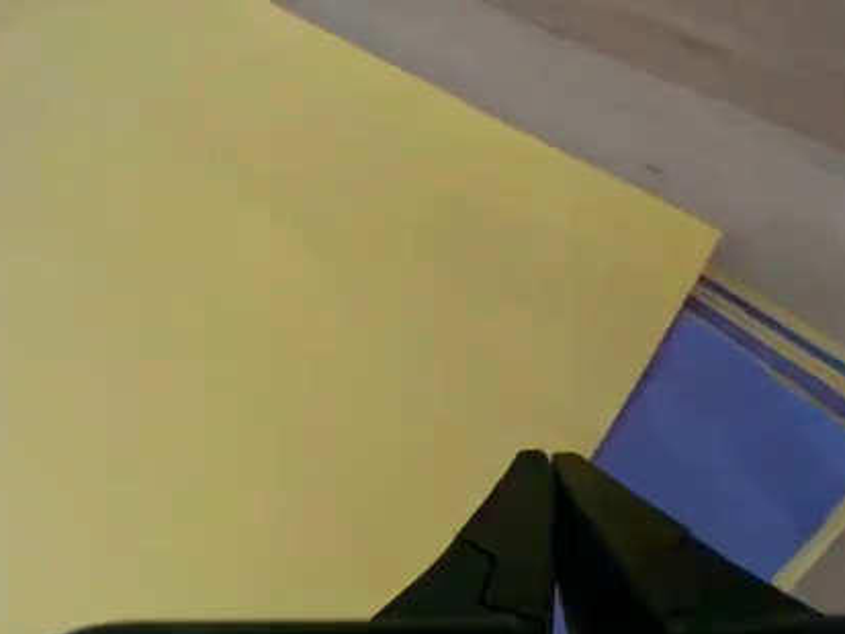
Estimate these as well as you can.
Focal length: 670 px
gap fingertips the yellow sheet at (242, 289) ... 10.7 cm
